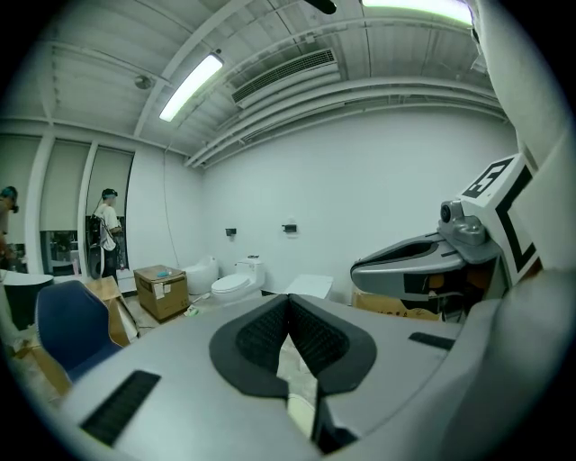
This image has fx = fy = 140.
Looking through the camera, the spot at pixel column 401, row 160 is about 1.28 m away.
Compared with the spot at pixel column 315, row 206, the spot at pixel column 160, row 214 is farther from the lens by 0.36 m.
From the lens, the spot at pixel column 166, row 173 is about 2.21 m away.
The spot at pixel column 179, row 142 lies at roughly 2.20 m from the camera.
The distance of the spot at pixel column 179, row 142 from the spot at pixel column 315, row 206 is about 3.15 m.
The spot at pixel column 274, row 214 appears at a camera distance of 2.06 m.
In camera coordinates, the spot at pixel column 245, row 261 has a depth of 1.94 m.
